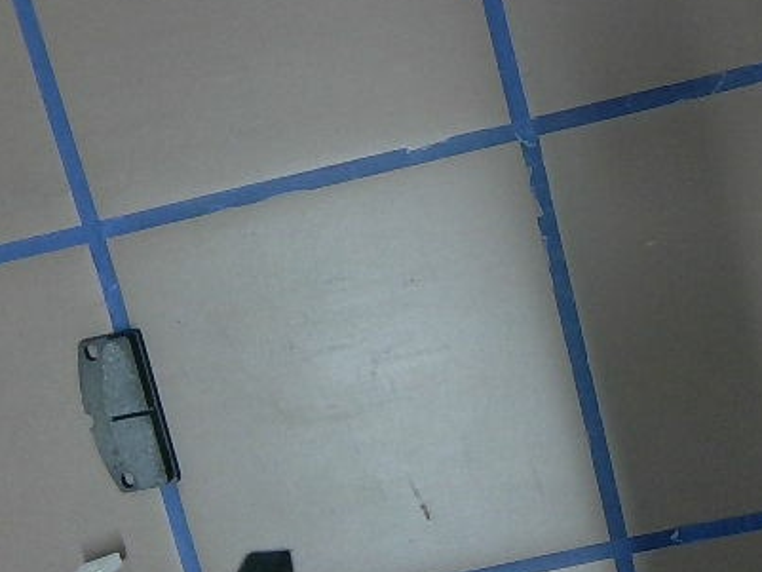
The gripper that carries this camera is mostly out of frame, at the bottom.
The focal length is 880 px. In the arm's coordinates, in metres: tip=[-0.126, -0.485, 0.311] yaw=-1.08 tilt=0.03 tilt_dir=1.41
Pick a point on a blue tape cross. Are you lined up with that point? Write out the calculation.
Blue tape cross: at (124, 322)
Where the gripper would land: (532, 299)
Offset right in the picture ≈ -0.223 m
Offset up in the picture ≈ -0.009 m
Picture right, in the arm's axes = (cos(yaw), sin(yaw)) = (cos(-1.08), sin(-1.08)) = (0.471, -0.882)
Picture up, in the arm's axes = (-sin(yaw), cos(yaw)) = (0.882, 0.471)
Move = offset right * picture right + offset up * picture up = -0.223 * (0.471, -0.882) + (-0.009) * (0.882, 0.471) = (-0.113, 0.192) m
Goal = tip + move = (-0.126, -0.485) + (-0.113, 0.192) = (-0.239, -0.293) m
Distance to move = sqrt((-0.113)^2 + 0.192^2) = 0.223 m
Lined up (within 0.02 m)? 0.223 >= 0.02, so no
